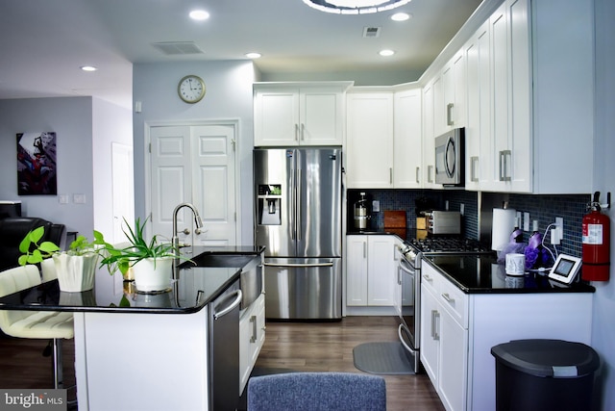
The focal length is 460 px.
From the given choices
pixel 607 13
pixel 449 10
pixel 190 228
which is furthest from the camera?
pixel 190 228

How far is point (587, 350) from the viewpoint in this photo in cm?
188

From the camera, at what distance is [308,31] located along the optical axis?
149 inches

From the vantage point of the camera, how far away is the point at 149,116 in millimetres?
4766

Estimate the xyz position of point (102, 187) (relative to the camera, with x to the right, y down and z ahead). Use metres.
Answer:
(-2.93, -0.26, 6.61)

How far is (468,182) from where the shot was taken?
3.07 metres

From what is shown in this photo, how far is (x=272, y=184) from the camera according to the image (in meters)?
4.54

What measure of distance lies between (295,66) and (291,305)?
2502 mm

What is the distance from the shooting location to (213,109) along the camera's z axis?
4.68 metres

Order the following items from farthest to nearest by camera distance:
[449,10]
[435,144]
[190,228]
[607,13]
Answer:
1. [190,228]
2. [435,144]
3. [449,10]
4. [607,13]

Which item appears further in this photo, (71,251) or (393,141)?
(393,141)

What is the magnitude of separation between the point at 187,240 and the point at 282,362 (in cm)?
184

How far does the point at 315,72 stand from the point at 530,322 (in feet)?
12.4

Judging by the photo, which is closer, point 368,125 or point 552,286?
point 552,286

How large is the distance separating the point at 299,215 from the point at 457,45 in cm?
208

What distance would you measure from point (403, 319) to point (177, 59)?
3245 millimetres

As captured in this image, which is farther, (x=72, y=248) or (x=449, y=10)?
(x=449, y=10)

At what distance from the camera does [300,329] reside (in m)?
4.34

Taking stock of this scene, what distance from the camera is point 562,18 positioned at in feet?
6.82

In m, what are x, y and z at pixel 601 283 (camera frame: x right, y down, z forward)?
(1.29, 0.34, 2.04)

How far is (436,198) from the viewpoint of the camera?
16.8ft

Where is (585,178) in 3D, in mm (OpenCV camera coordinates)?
(1272, -123, 2117)

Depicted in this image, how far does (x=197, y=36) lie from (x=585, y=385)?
3.59 m
